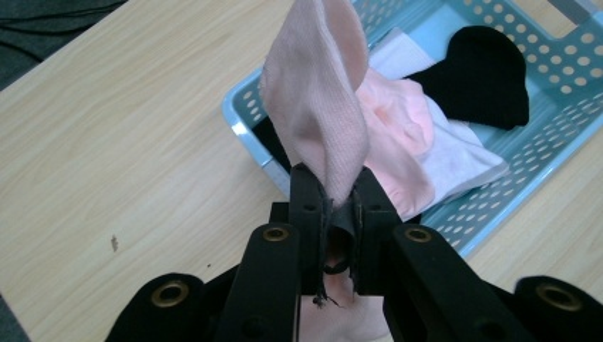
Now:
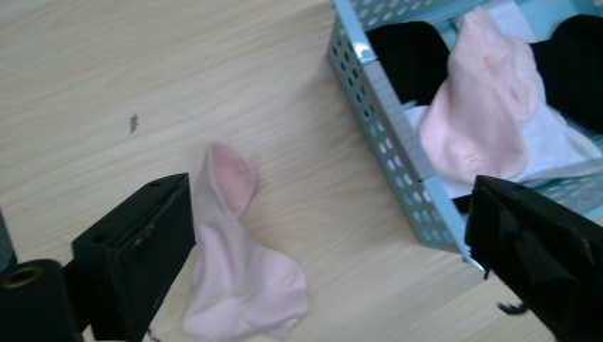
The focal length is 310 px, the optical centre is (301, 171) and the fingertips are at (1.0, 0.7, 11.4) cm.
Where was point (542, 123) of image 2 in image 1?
[445, 145]
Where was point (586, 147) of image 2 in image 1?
[486, 158]
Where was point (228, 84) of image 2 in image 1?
[179, 187]
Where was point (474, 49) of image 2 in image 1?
[364, 106]
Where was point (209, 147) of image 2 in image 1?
[178, 246]
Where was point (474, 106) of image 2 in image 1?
[380, 152]
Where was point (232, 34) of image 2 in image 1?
[172, 143]
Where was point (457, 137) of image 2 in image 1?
[380, 176]
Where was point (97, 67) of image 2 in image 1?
[74, 206]
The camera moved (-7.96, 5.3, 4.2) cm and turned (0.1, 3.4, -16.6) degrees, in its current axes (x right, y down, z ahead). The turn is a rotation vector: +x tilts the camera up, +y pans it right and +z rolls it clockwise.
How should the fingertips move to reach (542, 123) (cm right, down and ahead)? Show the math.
Match in image 1: (445, 145)
Lens distortion: small
Corrected for the turn = (445, 145) rotated by (-0.1, -3.4, 16.6) degrees = (425, 185)
Disparity in x = 425 - 542 = -117 px
Pixels from centre = 425 - 301 = 124 px
Depth = (focal length * move right - pixels from centre * move ahead) / disparity = (310 * (-7.96) - 124 * 4.2) / (-117) = (-2467.6 - 520.8) / (-117) = -2988.4 / (-117) = 25.5 cm
Right of the camera: about 20.0 cm
Down from the camera: about -4.0 cm
Offset = (right, down, depth) - fingertips = (20.0, -4.0, 25.5) - (1.0, 0.7, 11.4) = (19.0, -4.7, 14.1) cm
Between the fingers? no
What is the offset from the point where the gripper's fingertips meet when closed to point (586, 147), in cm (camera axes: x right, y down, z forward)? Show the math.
Match in image 1: (486, 158)
Lens distortion: small
Corrected for the turn = (486, 158) rotated by (-0.1, -3.4, 16.6) degrees = (458, 208)
Disparity in x = 458 - 586 = -128 px
Pixels from centre = 458 - 301 = 157 px
Depth = (focal length * move right - pixels from centre * move ahead) / disparity = (310 * (-7.96) - 157 * 4.2) / (-128) = (-2467.6 - 659.4) / (-128) = -3127 / (-128) = 24.4 cm
Right of the camera: about 22.7 cm
Down from the camera: about -1.9 cm
Offset = (right, down, depth) - fingertips = (22.7, -1.9, 24.4) - (1.0, 0.7, 11.4) = (21.7, -2.6, 13.0) cm
Between the fingers? no
